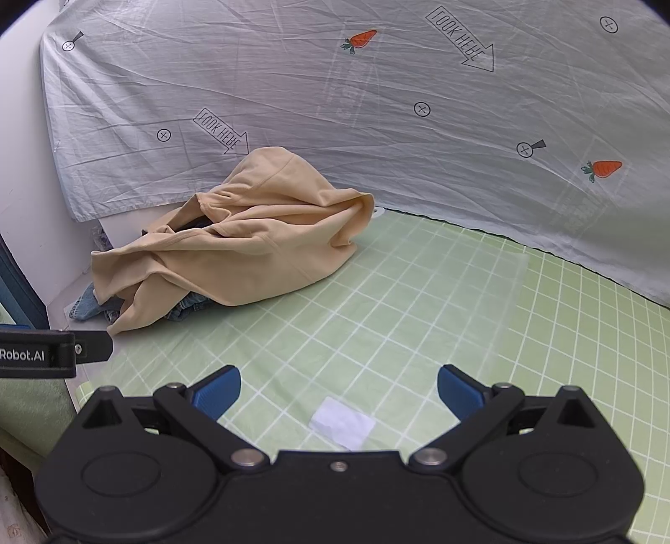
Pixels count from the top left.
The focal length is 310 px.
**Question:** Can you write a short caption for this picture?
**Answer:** Open gripper facing a heap of fabric

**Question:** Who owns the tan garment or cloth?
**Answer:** Can't tell from the photo.

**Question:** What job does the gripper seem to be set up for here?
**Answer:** It seems to be set up for handling crumpled cloth or clothing, though it isn't holding anything yet.

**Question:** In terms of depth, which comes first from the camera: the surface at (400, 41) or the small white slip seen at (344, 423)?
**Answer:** the small white slip seen at (344, 423)

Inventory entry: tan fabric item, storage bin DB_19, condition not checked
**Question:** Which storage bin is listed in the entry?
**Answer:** DB_19

